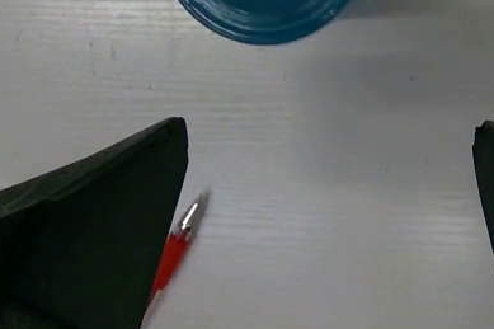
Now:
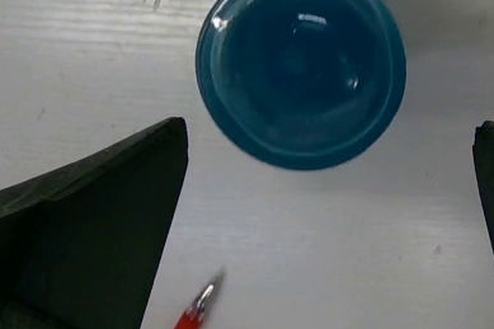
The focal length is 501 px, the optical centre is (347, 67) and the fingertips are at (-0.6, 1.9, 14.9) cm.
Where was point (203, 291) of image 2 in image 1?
[189, 210]
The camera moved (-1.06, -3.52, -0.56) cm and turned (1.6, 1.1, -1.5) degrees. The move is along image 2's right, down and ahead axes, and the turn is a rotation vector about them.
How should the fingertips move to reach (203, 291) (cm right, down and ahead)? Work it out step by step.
In image 1: (189, 210)
Lens distortion: small
Corrected for the turn = (189, 210) rotated by (-1.6, -1.1, 1.5) degrees = (173, 222)
Disparity in y = 222 - 291 = -69 px
Pixels from centre = 222 - 67 = 155 px
Depth = (focal length * move down - pixels from centre * move ahead) / disparity = (501 * (-3.52) - 155 * (-0.56)) / (-69) = (-1763.52 - (-86.8)) / (-69) = -1676.72 / (-69) = 24.3 cm
Right of the camera = (x - centre x) * depth / focal length = (203 - 347) * 24.3 / 501 = -7.0 cm
Down from the camera = (y - centre y) * depth / focal length = (291 - 67) * 24.3 / 501 = 10.9 cm
From the fingertips = (right, down, depth) - fingertips = (-7.0, 10.9, 24.3) - (-0.6, 1.9, 14.9) = (-6.4, 9.0, 9.4) cm
Between the fingers? no
